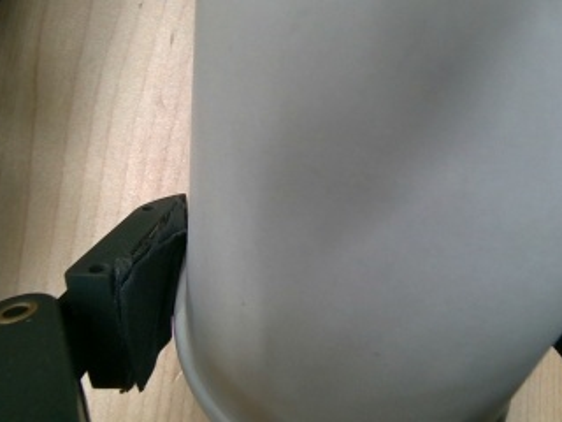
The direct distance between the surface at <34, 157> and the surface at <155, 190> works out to 4 centimeters.
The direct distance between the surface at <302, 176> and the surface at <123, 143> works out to 11 centimeters.
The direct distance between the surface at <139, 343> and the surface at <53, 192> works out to 9 centimeters.
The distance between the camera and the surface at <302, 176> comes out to 5 centimeters.
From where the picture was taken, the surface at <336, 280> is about 6 centimeters away.
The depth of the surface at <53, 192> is 14 centimeters.
